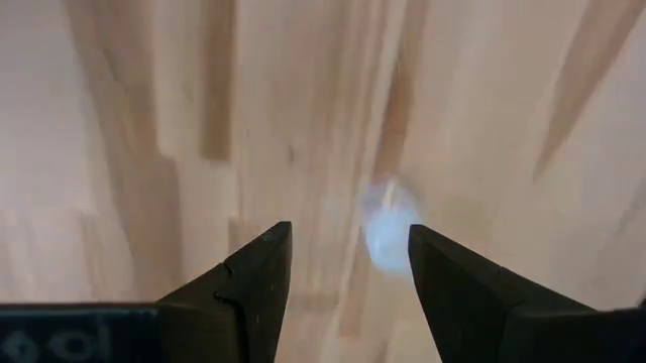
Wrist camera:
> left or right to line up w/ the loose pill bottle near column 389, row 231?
Right.
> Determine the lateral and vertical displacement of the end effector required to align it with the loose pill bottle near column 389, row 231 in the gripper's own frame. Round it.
Right: 0.03 meters / down: 0.05 meters.
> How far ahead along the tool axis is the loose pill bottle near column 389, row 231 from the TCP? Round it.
0.10 meters.
